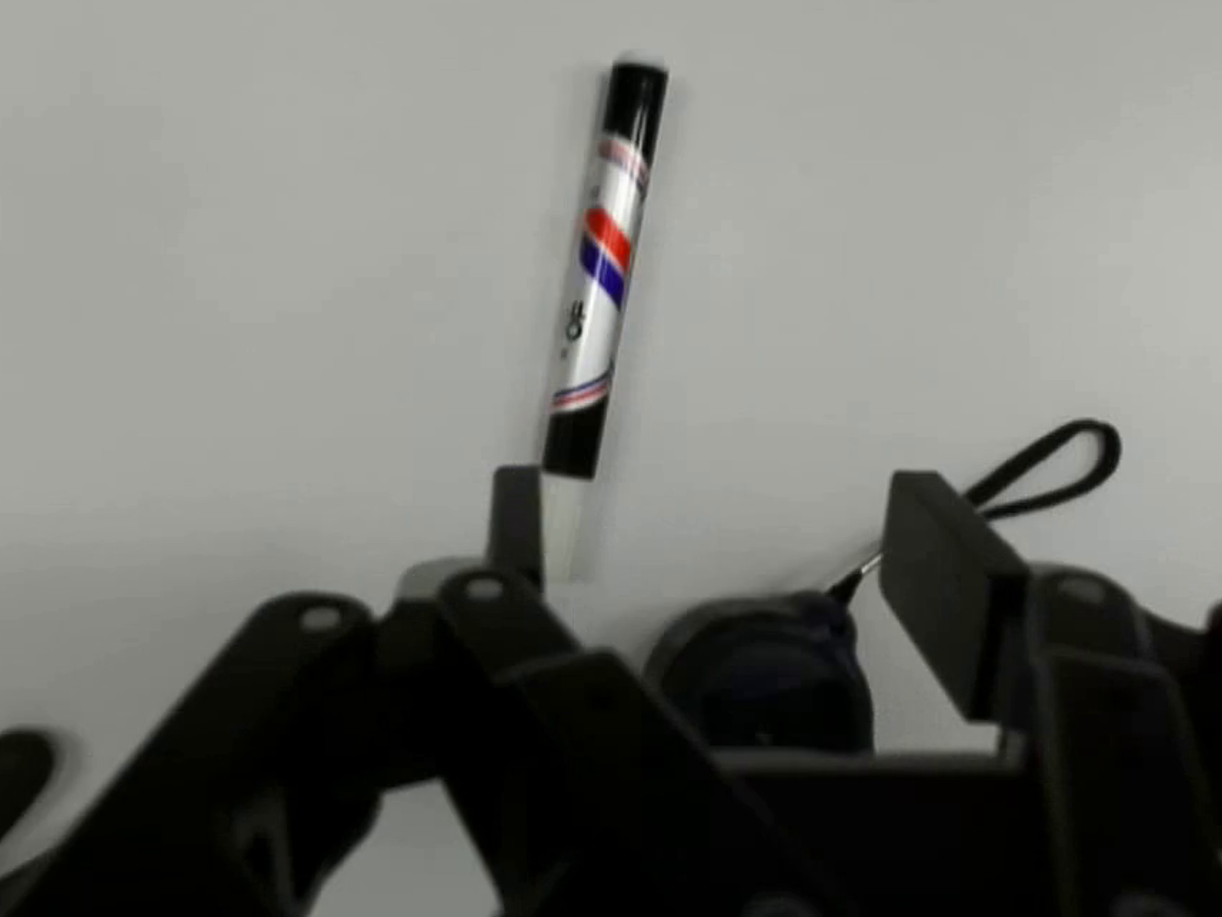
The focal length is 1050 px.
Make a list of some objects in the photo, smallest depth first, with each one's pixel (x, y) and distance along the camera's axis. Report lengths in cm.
black round tape measure: [778, 672], 27.0 cm
black and white marker: [594, 302], 28.6 cm

